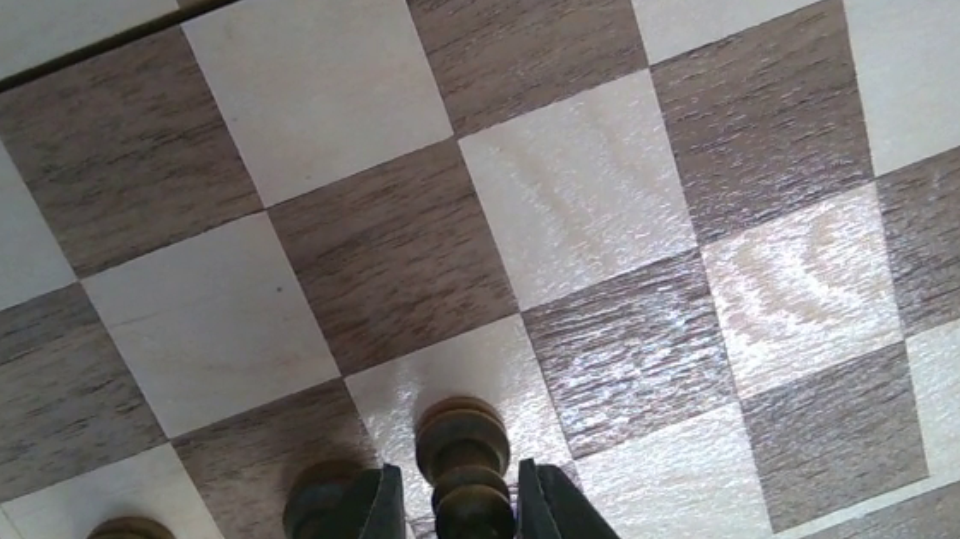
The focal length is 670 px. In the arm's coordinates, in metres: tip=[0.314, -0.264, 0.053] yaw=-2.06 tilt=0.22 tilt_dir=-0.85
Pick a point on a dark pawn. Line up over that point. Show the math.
Dark pawn: pixel (466, 486)
Where the gripper would land: (462, 505)
Gap right in the image ≈ 0.000 m
Gap up in the image ≈ 0.004 m
Image right, in the arm's axes = (cos(yaw), sin(yaw)) = (cos(-2.06), sin(-2.06)) = (-0.470, -0.883)
Image up, in the arm's axes = (-sin(yaw), cos(yaw)) = (0.883, -0.470)
Move = gap right × image right + gap up × image up = 0.000 × (-0.470, -0.883) + 0.004 × (0.883, -0.470) = (0.004, -0.002) m
Target = tip + move = (0.314, -0.264) + (0.004, -0.002) = (0.318, -0.266) m
Distance to move = √(0.004² + (-0.002)²) = 0.004 m
Lined up already (within 0.02 m)? 0.004 < 0.02, so yes
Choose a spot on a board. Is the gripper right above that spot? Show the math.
Board: pixel (589, 187)
Where the gripper would land: (462, 505)
Gap right in the image ≈ 0.022 m
Gap up in the image ≈ 0.042 m
Image right, in the arm's axes = (cos(yaw), sin(yaw)) = (cos(-2.06), sin(-2.06)) = (-0.470, -0.883)
Image up, in the arm's axes = (-sin(yaw), cos(yaw)) = (0.883, -0.470)
Move = gap right × image right + gap up × image up = 0.022 × (-0.470, -0.883) + 0.042 × (0.883, -0.470) = (0.027, -0.039) m
Target = tip + move = (0.314, -0.264) + (0.027, -0.039) = (0.341, -0.303) m
Distance to move = √(0.027² + (-0.039)²) = 0.047 m
Lined up (within 0.02 m)? 0.047 ≥ 0.02, so no
